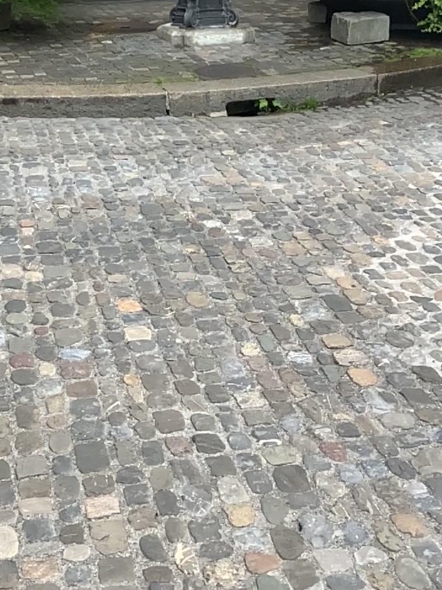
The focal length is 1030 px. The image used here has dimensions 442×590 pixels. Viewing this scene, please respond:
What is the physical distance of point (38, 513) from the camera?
2.62 metres

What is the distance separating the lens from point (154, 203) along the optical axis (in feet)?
16.3

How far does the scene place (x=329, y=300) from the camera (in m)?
3.91

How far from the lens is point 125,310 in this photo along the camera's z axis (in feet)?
12.5

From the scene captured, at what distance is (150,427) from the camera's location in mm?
3039

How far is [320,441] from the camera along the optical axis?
296cm
